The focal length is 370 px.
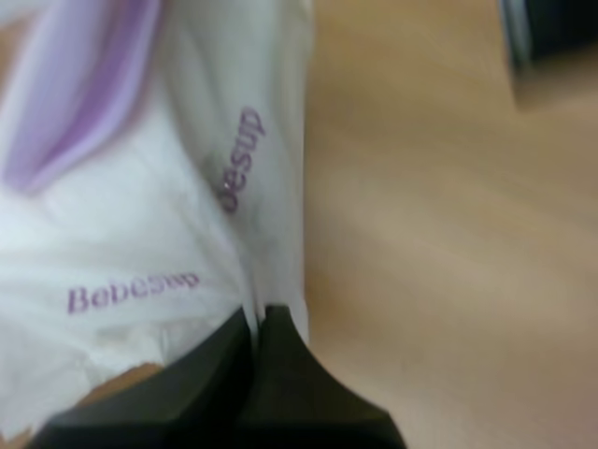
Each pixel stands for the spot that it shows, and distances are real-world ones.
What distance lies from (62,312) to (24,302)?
1.6 centimetres

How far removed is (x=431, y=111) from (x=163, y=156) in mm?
150

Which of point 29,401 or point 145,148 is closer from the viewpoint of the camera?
point 29,401

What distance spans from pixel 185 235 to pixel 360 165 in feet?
0.311

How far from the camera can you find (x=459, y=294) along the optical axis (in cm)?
16.4

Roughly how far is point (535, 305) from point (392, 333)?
70 millimetres

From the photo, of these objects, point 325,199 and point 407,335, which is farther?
point 325,199

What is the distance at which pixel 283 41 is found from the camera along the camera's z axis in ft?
0.625

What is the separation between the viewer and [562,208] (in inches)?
7.44

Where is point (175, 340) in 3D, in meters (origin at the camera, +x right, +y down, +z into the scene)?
(-0.050, 0.045, 0.138)

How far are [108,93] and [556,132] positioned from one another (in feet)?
0.817

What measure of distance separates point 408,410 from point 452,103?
0.557 ft

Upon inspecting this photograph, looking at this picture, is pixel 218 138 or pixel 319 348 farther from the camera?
pixel 218 138

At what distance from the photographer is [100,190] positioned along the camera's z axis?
0.543 ft

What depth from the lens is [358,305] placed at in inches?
6.25

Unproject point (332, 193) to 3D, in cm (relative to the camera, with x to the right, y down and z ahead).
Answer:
(1.3, -1.5, 18.2)

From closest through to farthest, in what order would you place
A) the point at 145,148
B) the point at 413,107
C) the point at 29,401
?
the point at 29,401 < the point at 145,148 < the point at 413,107

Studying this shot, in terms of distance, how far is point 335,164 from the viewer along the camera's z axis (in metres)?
0.190

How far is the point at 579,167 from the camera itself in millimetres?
201

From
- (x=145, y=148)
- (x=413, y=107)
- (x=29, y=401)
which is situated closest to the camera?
(x=29, y=401)

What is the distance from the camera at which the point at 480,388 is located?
14.7 centimetres

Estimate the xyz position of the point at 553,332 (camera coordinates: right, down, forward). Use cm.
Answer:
(11.0, 4.8, 16.0)

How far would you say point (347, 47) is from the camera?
230 millimetres
